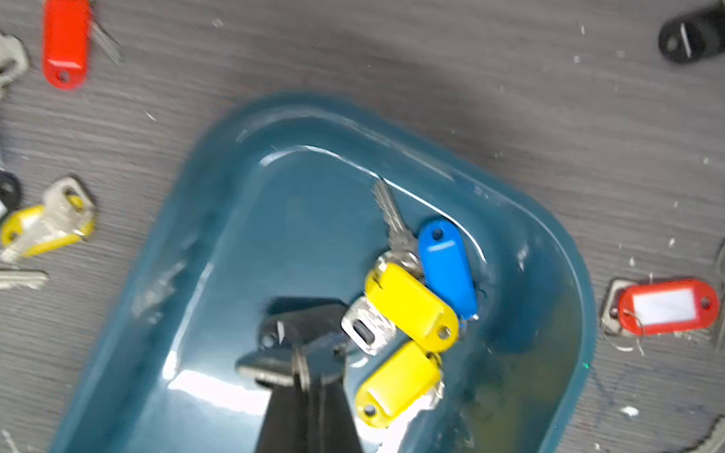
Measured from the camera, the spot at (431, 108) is 238 mm away.
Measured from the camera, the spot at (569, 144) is 248 mm away.
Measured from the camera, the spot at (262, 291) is 237 mm away.
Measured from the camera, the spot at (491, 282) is 244 mm away.
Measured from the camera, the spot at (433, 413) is 251 mm away.
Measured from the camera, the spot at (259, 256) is 234 mm away.
